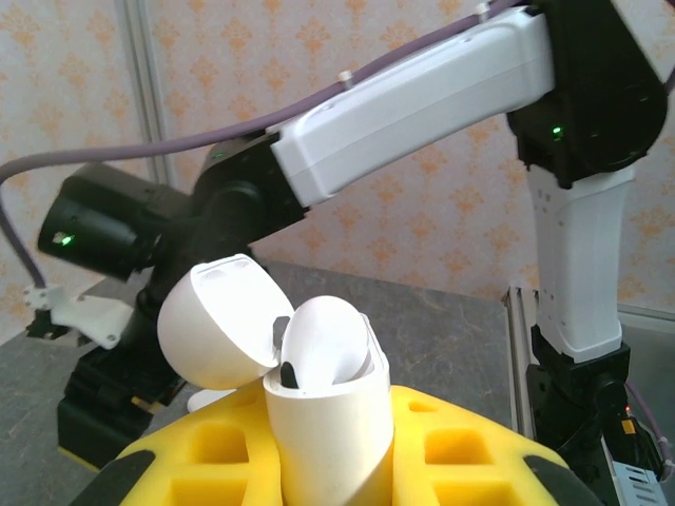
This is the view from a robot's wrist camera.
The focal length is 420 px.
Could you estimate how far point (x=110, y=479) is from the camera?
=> 2.2 inches
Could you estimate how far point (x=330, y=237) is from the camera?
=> 32.8 inches
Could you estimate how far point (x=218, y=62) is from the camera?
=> 29.3 inches
